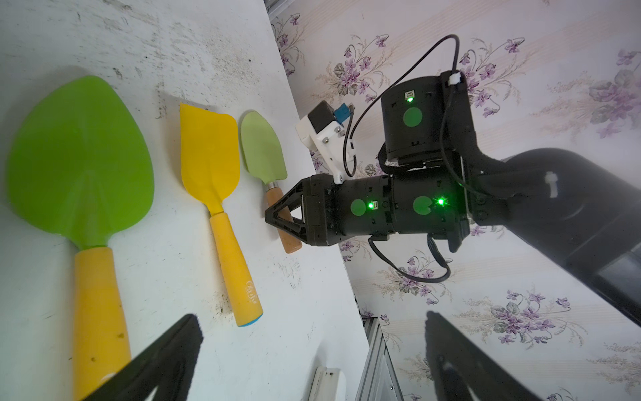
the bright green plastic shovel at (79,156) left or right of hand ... left
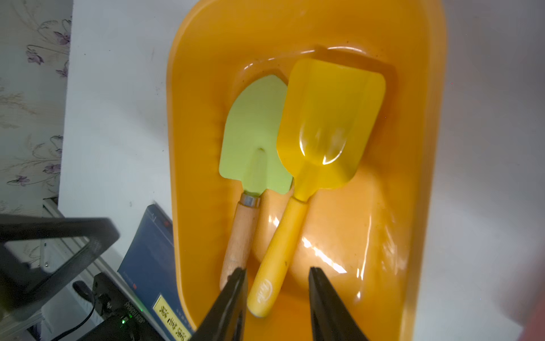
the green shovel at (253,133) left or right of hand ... left
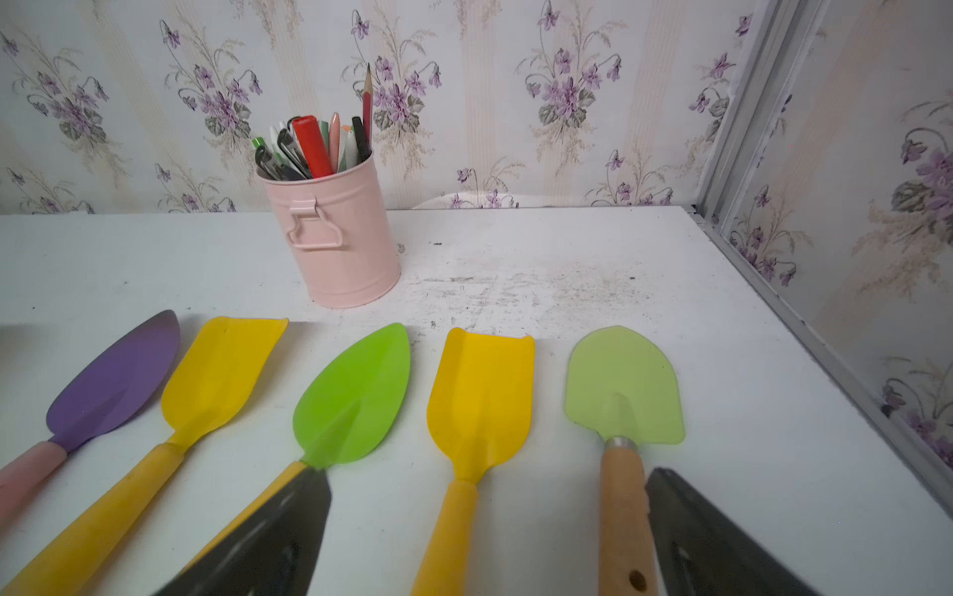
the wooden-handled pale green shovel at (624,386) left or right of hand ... right
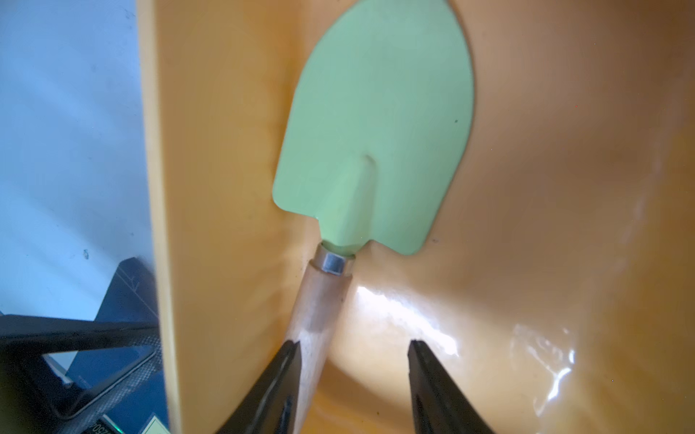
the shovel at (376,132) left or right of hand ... right
